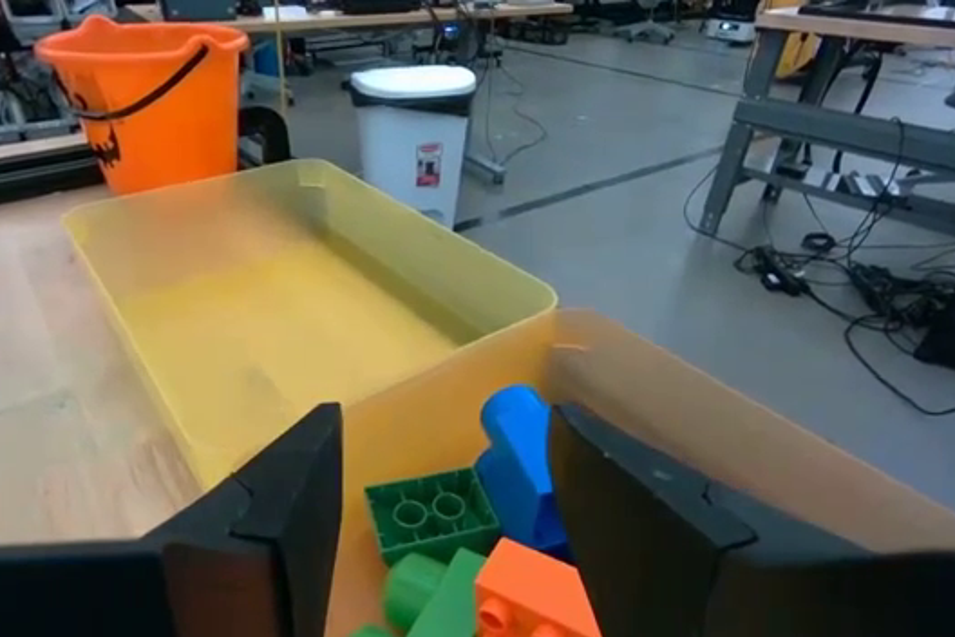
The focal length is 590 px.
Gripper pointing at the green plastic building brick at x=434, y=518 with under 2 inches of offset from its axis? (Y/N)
N.

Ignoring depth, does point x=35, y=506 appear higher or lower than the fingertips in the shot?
Lower.

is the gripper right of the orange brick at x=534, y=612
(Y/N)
N.

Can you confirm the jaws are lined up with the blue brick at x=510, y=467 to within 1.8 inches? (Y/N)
N.

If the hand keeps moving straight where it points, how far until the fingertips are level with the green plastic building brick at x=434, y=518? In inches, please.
~3.8 inches.

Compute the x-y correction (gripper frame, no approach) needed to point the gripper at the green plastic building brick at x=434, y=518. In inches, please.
0.2 inches right, 3.9 inches down.

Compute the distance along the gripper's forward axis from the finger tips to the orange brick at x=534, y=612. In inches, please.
~1.1 inches.

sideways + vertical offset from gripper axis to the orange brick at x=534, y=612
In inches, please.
1.1 inches right, 3.0 inches down.

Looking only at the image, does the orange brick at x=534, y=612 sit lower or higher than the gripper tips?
Lower.

